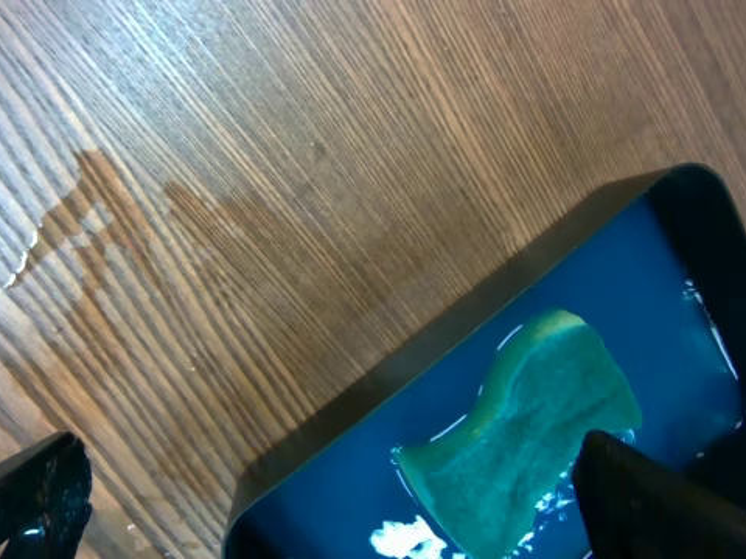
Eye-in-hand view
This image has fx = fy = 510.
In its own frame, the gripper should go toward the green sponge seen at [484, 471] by 7.2 cm right and 11.0 cm down.
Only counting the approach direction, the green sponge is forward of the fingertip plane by 10.0 cm.
